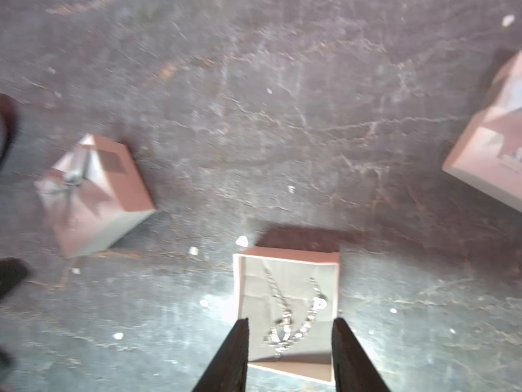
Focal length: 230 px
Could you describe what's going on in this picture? Several small pinkish boxes sit on a dark, marbled surface with pale veins and specks. One open box near the bottom shows a silvery chain-like piece inside, and another at the left has a shiny ribbon-like decoration. Dark gripper tips reach in from the bottom edge, and other dark shapes show at the left edge.
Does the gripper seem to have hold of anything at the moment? It doesn't clearly seem to be holding anything; its tips are open over the lower part of the open box.
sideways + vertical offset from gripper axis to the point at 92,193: left: 6.4in and up: 0.3in
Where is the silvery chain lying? Inside the open shallow box
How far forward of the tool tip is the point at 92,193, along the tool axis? 4.4in
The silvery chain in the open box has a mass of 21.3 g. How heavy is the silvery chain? The silvery chain has a mass of 21.3 g.
